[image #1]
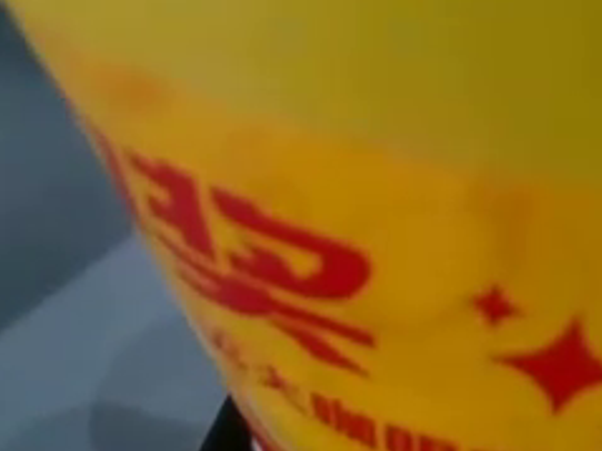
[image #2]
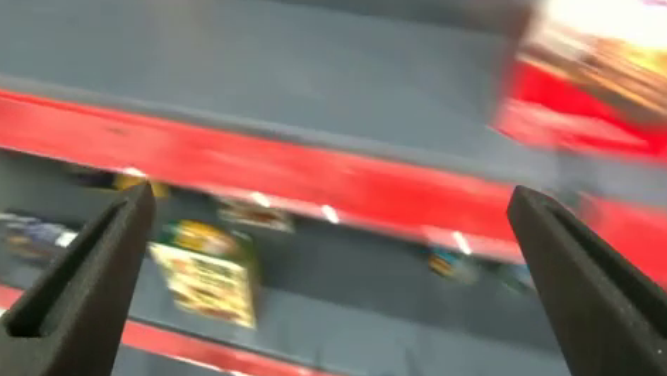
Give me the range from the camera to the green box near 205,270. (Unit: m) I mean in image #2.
0.532 meters

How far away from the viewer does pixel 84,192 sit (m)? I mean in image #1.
0.338 meters

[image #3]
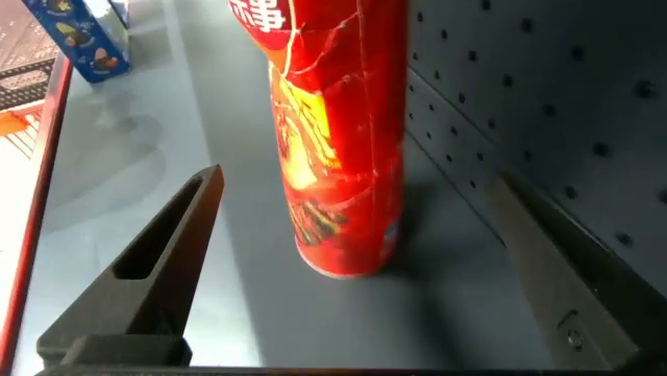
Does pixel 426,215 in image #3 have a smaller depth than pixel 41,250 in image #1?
yes

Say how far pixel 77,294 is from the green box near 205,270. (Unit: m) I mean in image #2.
0.469 meters

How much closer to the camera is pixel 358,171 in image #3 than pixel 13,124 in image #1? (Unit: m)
0.221 meters

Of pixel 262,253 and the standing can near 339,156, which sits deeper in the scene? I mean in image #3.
pixel 262,253

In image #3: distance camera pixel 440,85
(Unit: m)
0.208 meters

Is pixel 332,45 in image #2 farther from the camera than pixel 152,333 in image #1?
yes

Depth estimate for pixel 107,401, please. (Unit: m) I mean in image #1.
0.277 meters

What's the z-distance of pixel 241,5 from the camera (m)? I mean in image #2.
0.383 meters

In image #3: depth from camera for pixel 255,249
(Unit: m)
0.233 meters

